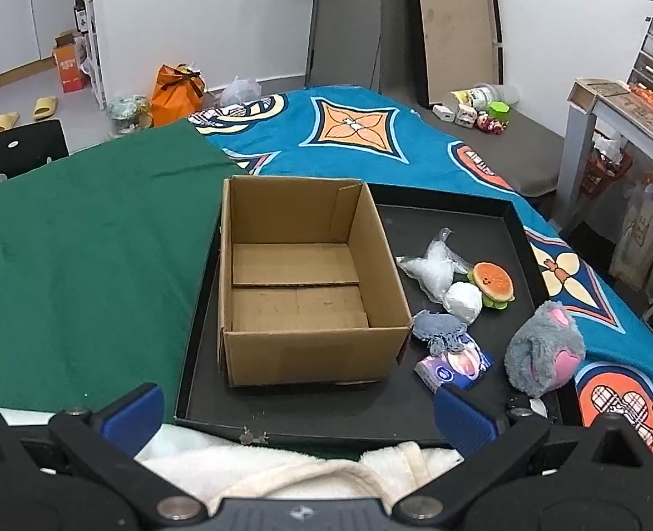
Relative to the camera, pixel (x=621, y=304) sits at a depth of 511 millimeters.
For pixel (x=131, y=80) versus pixel (x=354, y=186), closer to the camera is pixel (x=354, y=186).
Relative to the camera, pixel (x=104, y=275) sits at a depth of 449 millimeters.
Taking depth into account, pixel (x=354, y=186) and pixel (x=131, y=80) are 1479 millimeters apart.
